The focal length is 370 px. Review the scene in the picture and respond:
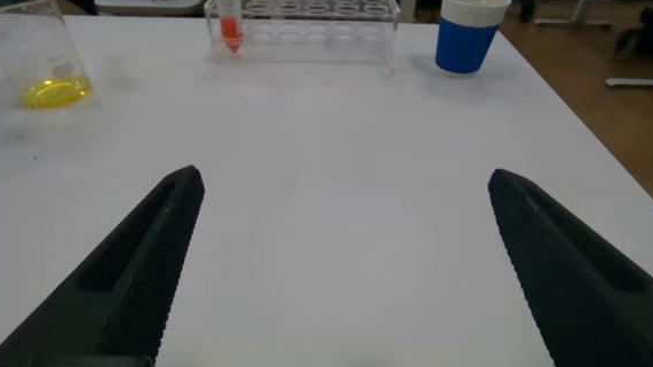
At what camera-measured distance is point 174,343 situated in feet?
0.727

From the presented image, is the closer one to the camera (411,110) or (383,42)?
(411,110)

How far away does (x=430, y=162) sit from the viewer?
35.9 centimetres

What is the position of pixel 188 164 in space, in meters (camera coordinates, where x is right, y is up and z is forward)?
(-0.130, 0.018, 0.346)

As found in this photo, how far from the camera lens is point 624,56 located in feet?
7.776

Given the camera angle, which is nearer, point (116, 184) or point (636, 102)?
point (116, 184)

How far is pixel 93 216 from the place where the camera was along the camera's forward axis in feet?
0.965

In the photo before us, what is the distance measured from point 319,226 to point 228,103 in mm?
213

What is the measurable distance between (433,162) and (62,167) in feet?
1.144

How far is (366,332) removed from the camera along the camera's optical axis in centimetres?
23.2

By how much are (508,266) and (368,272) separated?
0.103 metres

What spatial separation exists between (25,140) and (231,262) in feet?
0.896

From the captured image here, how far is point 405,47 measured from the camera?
0.559 meters

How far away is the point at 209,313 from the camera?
0.777ft

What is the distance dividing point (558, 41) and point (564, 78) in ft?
1.884

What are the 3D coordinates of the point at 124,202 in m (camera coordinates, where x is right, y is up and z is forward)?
(-0.170, -0.016, 0.306)

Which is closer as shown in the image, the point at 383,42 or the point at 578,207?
the point at 578,207

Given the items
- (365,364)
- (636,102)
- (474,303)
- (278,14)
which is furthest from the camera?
(636,102)

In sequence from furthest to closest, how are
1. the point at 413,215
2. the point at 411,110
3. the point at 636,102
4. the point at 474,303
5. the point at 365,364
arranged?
the point at 636,102 → the point at 411,110 → the point at 413,215 → the point at 474,303 → the point at 365,364

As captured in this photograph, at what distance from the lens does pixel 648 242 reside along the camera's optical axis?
29.3cm

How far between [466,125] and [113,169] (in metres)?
0.359

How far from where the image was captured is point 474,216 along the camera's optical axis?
308 millimetres

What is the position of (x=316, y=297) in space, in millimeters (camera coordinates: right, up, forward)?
(-7, -77, 248)
